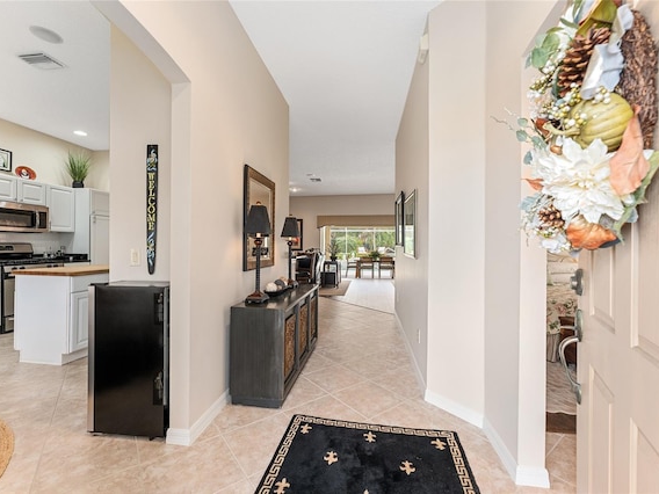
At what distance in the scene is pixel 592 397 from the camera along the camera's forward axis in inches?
37.9

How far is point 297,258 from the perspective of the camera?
25.7 ft

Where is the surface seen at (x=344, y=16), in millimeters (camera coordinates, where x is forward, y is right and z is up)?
(2459, 117, 1836)

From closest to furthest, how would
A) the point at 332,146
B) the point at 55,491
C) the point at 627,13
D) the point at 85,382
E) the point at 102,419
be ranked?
the point at 627,13 < the point at 55,491 < the point at 102,419 < the point at 85,382 < the point at 332,146

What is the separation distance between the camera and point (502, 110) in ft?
6.30

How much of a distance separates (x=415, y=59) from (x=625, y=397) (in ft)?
10.4

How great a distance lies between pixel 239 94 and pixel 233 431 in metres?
2.59

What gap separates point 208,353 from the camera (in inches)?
85.4

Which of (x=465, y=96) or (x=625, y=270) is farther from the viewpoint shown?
(x=465, y=96)

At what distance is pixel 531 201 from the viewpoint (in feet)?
2.83

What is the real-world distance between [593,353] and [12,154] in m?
6.91

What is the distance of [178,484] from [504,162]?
8.38 ft

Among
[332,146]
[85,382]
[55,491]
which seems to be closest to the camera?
[55,491]

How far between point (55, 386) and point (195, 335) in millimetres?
1860

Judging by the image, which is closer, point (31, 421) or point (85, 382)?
point (31, 421)

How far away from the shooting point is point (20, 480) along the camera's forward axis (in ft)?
5.40

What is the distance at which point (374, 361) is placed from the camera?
11.0ft

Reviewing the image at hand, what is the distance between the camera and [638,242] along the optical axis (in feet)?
2.28

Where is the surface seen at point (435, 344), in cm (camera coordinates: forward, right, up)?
(236, 81, -75)

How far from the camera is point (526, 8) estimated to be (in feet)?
5.33

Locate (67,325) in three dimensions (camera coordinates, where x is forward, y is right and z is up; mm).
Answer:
(3181, -2687, -805)

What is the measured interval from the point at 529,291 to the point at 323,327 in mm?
3405

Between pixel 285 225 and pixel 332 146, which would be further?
pixel 332 146
